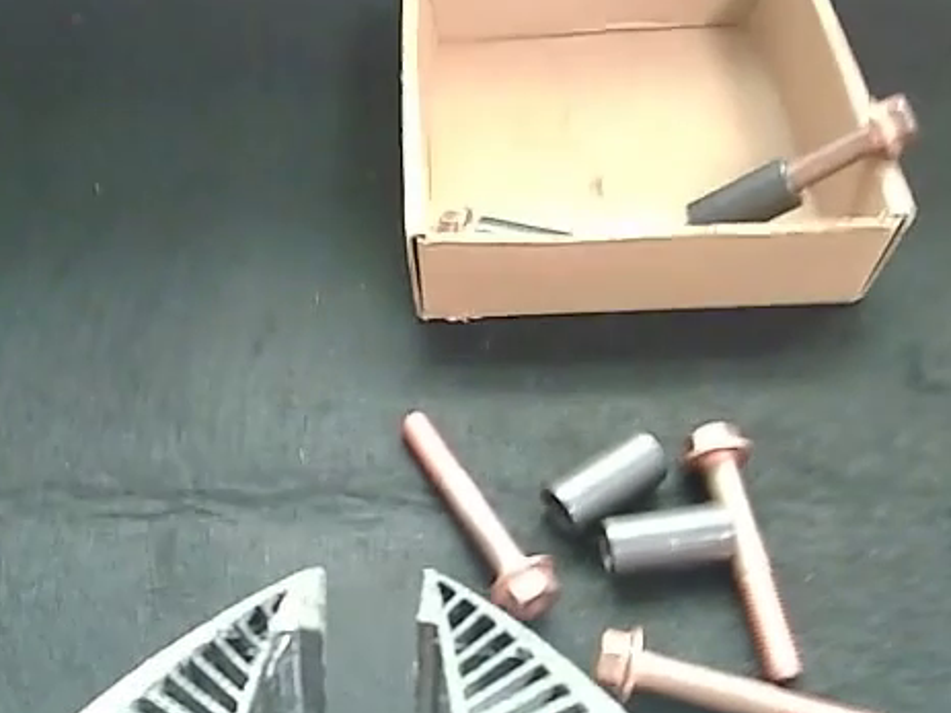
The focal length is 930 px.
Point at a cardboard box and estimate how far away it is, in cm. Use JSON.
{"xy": [656, 270], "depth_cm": 28.4}
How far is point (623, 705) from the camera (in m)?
0.238
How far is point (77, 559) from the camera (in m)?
0.265
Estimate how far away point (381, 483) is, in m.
0.273
